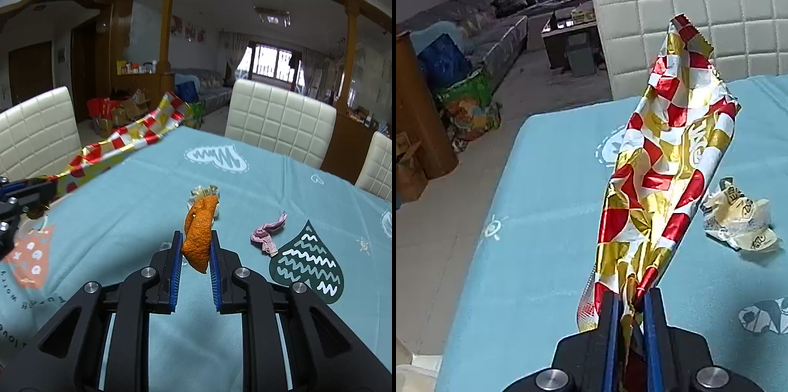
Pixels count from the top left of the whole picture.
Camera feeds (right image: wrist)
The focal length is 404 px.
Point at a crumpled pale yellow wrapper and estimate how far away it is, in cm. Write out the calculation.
Position in the image: (740, 221)
Opposite edges: (728, 246), (755, 199)
Apparent span = √((755 − 728)² + (246 − 199)²) = 54 px
Physical span ≈ 4.7 cm
Distance from the camera = focal length × physical span ÷ apparent span = 404 × 4.7 ÷ 54 = 35.2 cm
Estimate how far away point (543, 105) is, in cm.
279.4
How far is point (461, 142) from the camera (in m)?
2.48
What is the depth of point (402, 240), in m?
1.77
